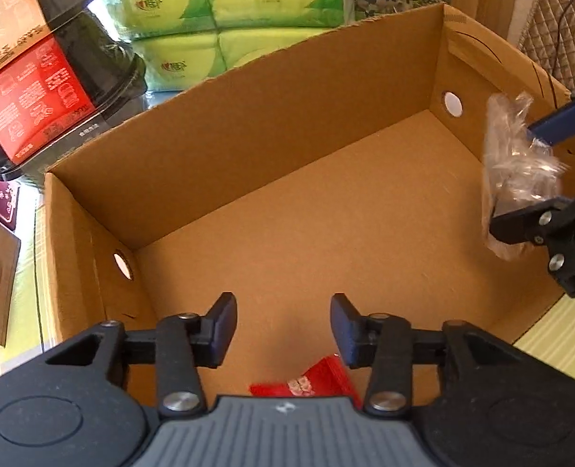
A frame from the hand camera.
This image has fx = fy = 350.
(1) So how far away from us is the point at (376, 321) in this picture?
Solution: Roughly 10.3 centimetres
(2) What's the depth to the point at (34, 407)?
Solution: Roughly 4.9 centimetres
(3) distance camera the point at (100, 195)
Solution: Roughly 22.9 centimetres
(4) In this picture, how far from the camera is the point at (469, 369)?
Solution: Roughly 6.8 centimetres
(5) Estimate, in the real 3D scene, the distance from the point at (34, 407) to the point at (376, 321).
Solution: Roughly 9.3 centimetres
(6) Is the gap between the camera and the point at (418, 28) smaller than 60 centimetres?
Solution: Yes
